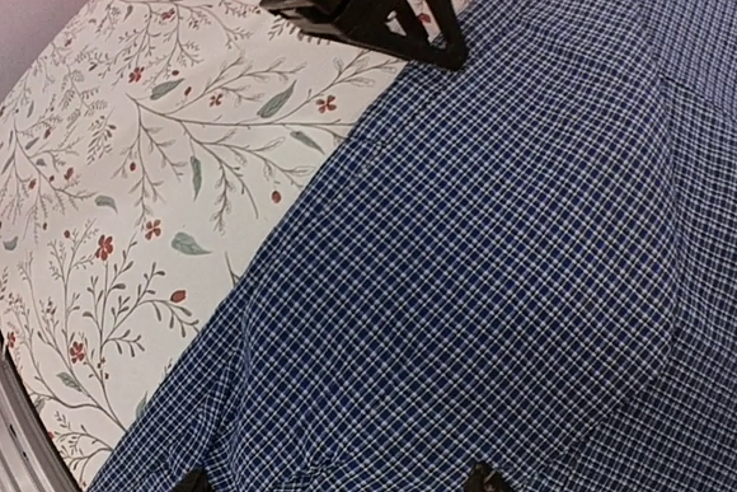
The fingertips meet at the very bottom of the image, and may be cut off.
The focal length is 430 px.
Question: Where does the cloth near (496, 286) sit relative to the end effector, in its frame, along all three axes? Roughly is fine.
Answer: right 0.07 m, up 0.00 m, forward 0.10 m

